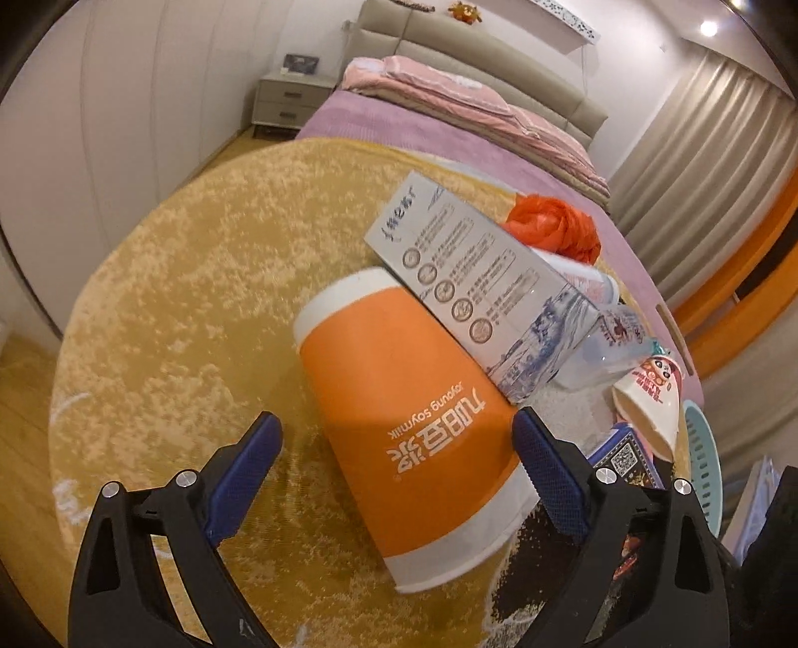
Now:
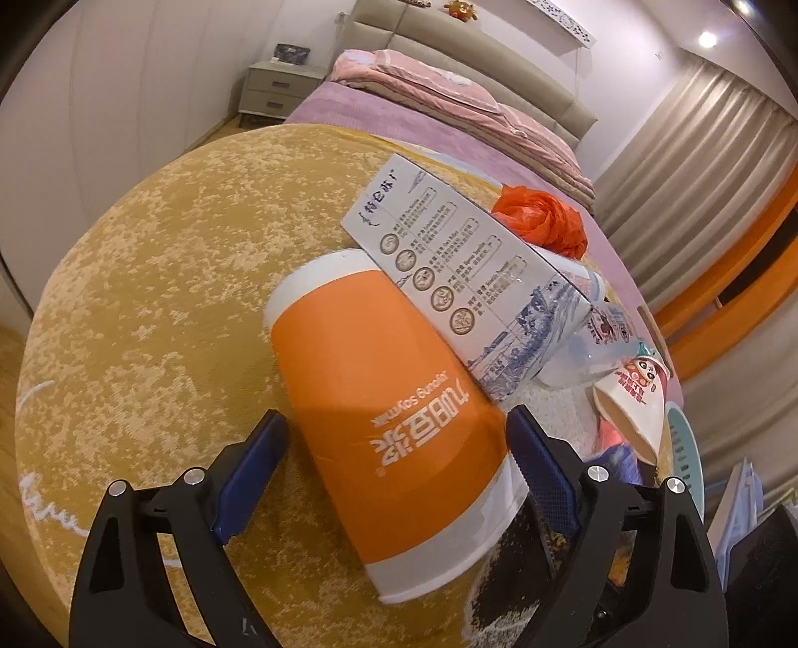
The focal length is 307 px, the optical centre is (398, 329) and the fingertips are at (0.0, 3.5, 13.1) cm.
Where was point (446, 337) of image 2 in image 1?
[466, 346]
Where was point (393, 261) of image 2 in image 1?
[415, 275]
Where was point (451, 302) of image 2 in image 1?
[470, 313]
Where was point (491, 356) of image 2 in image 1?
[508, 362]
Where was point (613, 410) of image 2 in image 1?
[632, 409]
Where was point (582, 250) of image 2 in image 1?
[596, 253]
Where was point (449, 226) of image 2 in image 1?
[467, 241]
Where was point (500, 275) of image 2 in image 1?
[515, 287]
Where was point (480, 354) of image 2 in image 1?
[498, 360]
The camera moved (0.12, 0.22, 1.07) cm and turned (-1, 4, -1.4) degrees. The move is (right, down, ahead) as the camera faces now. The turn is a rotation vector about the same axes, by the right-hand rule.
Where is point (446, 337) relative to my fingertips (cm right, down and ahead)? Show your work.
Same point in image 1: (466, 346)
Lens distortion: small
Without the rotation = (466, 346) rotated by (1, -4, 1.4) degrees = (443, 342)
Shift in y = 342 - 337 = 5 px, too small to triangulate
Depth by eye ~ 12.4 cm
Right of the camera = (x - centre x) * depth / focal length = (446 - 398) * 12.4 / 307 = 1.9 cm
Down from the camera = (y - centre y) * depth / focal length = (337 - 329) * 12.4 / 307 = 0.3 cm
From the fingertips = (right, down, depth) - fingertips = (1.9, 0.3, 12.4) - (0.0, 3.5, 13.1) = (1.9, -3.2, -0.7) cm
Between the fingers? no
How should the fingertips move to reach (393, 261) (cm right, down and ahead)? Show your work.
Same point in image 1: (415, 275)
Lens distortion: small
Without the rotation = (415, 275) rotated by (1, -4, 1.4) degrees = (395, 270)
Shift in y = 270 - 261 = 9 px, too small to triangulate
Depth by eye ~ 14.7 cm
Right of the camera = (x - centre x) * depth / focal length = (393 - 398) * 14.7 / 307 = -0.2 cm
Down from the camera = (y - centre y) * depth / focal length = (261 - 329) * 14.7 / 307 = -3.3 cm
From the fingertips = (right, down, depth) - fingertips = (-0.2, -3.3, 14.7) - (0.0, 3.5, 13.1) = (-0.2, -6.8, 1.6) cm
Between the fingers? no
